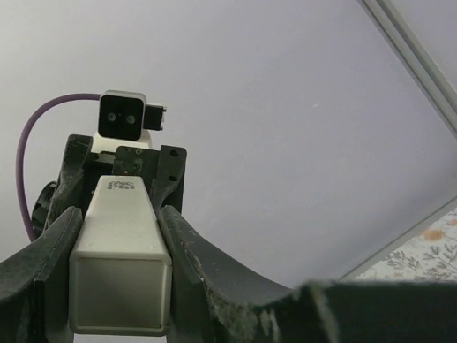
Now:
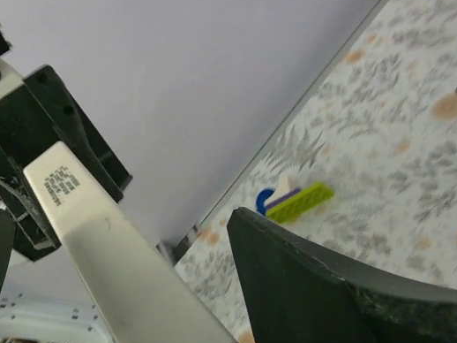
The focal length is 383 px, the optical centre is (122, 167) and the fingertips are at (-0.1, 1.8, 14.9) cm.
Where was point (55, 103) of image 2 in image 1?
[167, 170]
